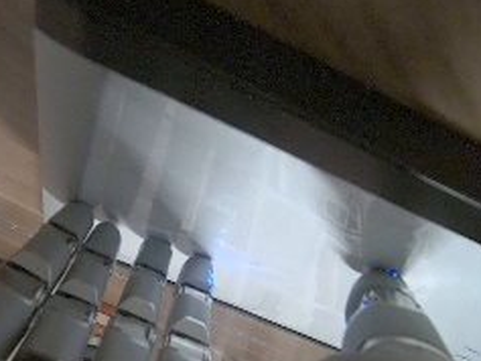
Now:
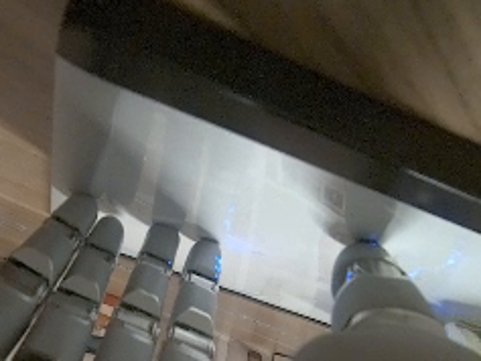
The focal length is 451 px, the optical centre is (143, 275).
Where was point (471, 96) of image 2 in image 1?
out of view
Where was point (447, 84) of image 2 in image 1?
out of view
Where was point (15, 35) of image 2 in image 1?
out of view
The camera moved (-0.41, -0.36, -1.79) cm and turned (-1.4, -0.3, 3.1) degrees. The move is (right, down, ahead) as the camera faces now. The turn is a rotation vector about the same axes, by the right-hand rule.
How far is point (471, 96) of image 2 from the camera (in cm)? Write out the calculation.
Match in image 1: out of view, so can't triangulate
Estimated depth ≈ 10.9 cm
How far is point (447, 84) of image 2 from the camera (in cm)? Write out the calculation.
Match in image 1: out of view, so can't triangulate
Estimated depth ≈ 10.8 cm
